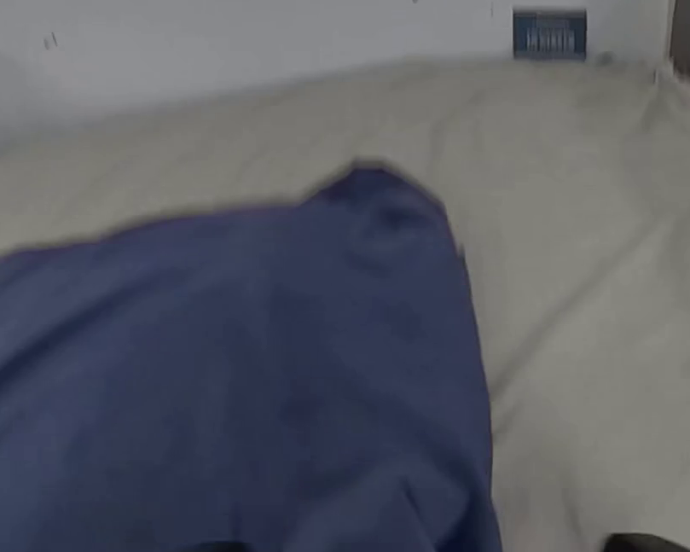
Query: Let me know the depth of pixel x=124, y=144. Reply in plain English.
Result: Pixel x=124, y=144 appears at a camera distance of 0.850 metres.
Query: Pixel x=20, y=290 is how far from the camera? Reply in plain English.
Result: Pixel x=20, y=290 has a depth from the camera of 0.489 metres.
Query: Please tell me the depth of pixel x=206, y=446 as seen from the camera. Reply in plain English.
Result: The camera sees pixel x=206, y=446 at a depth of 0.281 metres.
Query: Is it the case that pixel x=287, y=120 is closer to the camera than pixel x=147, y=492? (yes/no)
Result: No.
Query: Tell me how far into the scene pixel x=417, y=188 sits, measured from the camera. Reply in plain English.
Result: The distance from the camera to pixel x=417, y=188 is 0.433 metres.
